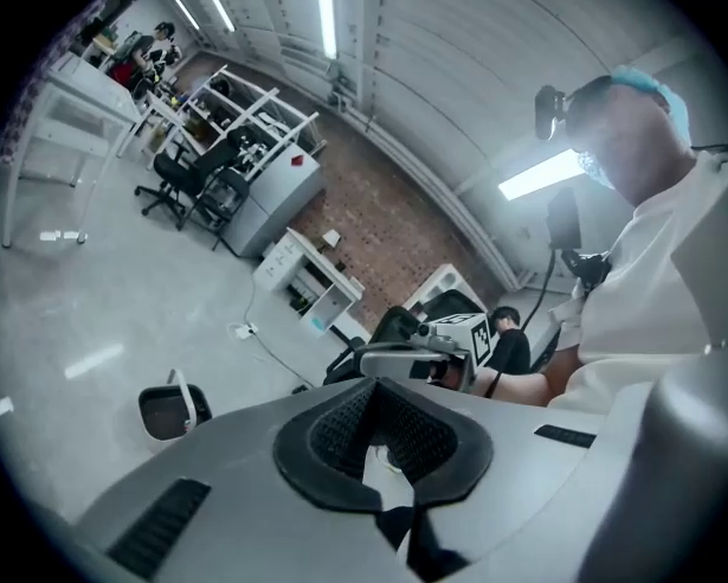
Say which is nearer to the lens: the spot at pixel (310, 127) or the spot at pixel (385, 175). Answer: The spot at pixel (310, 127).
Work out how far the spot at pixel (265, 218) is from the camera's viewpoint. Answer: 177 centimeters.
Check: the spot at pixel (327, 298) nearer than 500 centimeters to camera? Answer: Yes.
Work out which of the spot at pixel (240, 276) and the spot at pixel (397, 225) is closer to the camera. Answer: The spot at pixel (240, 276).
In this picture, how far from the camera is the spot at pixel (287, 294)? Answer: 224 centimeters.
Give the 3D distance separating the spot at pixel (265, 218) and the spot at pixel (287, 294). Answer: 97 centimeters.
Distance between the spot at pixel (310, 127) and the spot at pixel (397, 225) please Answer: 169 centimeters.
